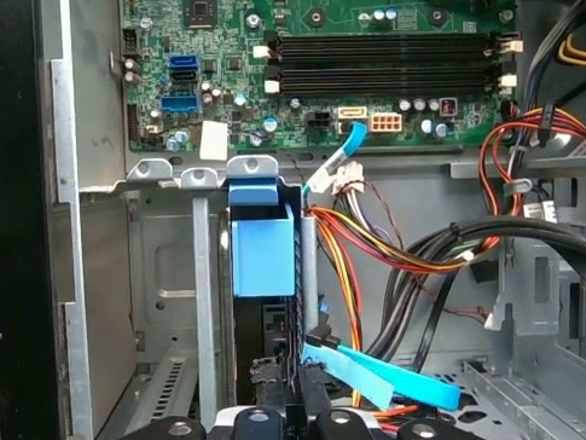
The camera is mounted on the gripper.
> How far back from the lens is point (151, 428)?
104 millimeters.
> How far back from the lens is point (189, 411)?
236 millimeters.
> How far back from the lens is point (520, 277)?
275 millimeters.
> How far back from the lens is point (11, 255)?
138 millimeters.
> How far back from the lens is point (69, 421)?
150 millimeters.
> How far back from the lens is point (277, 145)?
298 millimeters.
